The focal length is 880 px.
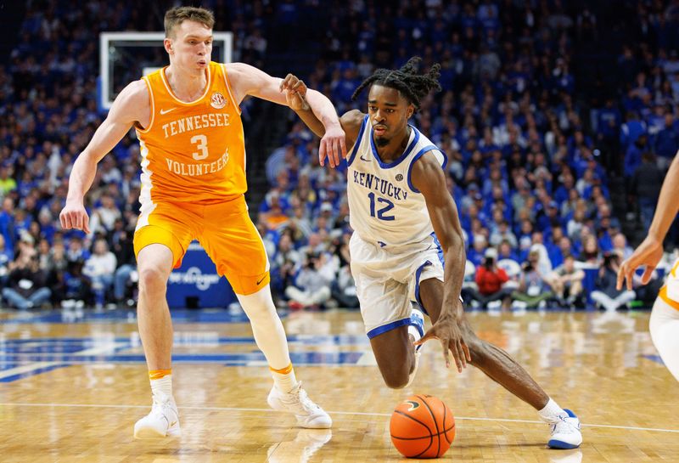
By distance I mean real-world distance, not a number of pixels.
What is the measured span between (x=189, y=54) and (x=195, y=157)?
58 centimetres

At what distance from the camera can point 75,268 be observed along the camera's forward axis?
15.7m

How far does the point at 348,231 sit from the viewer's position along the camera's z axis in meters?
15.4

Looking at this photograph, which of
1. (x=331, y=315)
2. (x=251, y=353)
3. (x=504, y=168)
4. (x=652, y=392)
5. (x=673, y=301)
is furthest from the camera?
(x=504, y=168)

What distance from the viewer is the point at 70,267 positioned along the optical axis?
15.7 m

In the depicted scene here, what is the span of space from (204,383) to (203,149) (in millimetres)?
2563

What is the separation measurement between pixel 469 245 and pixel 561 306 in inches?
74.1

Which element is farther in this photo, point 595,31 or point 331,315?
point 595,31

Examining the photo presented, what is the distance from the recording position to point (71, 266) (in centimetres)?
1570

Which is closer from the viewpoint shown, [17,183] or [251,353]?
[251,353]

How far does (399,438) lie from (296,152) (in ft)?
46.0

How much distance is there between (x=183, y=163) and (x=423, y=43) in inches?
652

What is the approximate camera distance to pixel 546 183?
1675 cm

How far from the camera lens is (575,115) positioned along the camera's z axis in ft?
61.0

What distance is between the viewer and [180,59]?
4.95 meters

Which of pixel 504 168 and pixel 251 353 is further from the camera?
pixel 504 168

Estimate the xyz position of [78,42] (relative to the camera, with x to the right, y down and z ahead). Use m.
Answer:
(-6.47, -4.67, 21.72)

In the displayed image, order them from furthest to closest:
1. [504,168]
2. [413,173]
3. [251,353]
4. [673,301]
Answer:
[504,168]
[251,353]
[413,173]
[673,301]

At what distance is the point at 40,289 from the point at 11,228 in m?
1.71

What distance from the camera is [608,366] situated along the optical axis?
25.8 feet

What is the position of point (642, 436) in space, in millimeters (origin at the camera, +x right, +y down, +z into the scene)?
(1691, 1143, 4895)

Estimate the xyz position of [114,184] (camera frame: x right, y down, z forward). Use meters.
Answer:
(-4.35, -0.90, 16.92)

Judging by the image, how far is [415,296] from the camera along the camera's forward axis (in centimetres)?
527
